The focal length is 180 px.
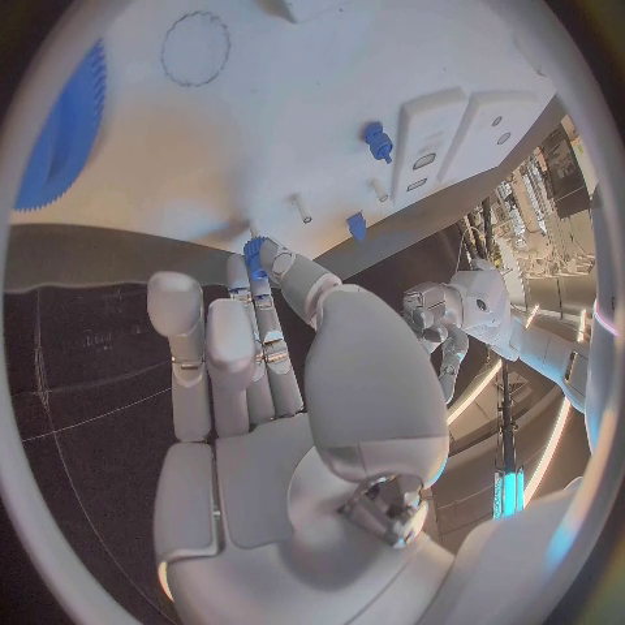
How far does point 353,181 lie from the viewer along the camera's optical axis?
13.2cm

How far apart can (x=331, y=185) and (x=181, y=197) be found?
0.109 meters

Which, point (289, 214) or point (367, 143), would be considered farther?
point (289, 214)

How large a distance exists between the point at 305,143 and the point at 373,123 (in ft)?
0.148

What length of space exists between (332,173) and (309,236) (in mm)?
89

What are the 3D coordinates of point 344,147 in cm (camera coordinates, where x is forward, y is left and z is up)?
(9.4, -2.5, 8.6)

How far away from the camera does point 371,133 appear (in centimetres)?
8.3

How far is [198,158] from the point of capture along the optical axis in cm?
6.2

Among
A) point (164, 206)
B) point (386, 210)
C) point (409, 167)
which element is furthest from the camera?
point (386, 210)

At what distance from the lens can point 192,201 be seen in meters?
0.082

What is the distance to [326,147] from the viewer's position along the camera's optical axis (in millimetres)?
90

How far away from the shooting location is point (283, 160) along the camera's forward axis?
89 millimetres

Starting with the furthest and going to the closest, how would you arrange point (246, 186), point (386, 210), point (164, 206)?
point (386, 210), point (246, 186), point (164, 206)

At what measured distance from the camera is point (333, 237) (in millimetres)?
236

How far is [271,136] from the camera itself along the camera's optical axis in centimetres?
7.0

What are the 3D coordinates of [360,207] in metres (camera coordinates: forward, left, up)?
(0.179, -0.060, 0.095)

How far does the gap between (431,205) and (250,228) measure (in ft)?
0.992

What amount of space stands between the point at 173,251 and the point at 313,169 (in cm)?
11.8

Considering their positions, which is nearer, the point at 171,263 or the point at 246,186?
the point at 246,186

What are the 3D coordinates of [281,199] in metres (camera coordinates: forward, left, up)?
(0.122, 0.019, 0.068)

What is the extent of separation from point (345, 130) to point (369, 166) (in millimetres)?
46

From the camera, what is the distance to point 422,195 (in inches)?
7.28

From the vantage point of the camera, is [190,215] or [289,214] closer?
[190,215]
